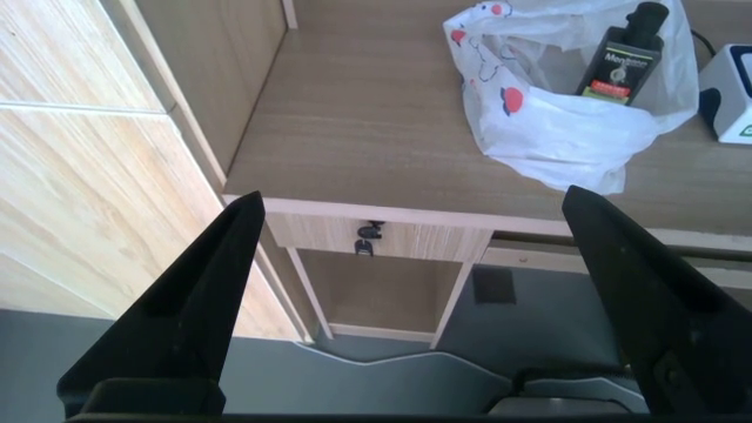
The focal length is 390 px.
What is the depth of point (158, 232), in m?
0.531
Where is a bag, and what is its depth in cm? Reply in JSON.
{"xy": [568, 136], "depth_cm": 38.2}
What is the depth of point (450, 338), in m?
1.026
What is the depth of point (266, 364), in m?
0.990
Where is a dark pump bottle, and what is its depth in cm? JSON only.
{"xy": [628, 54], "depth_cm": 41.9}
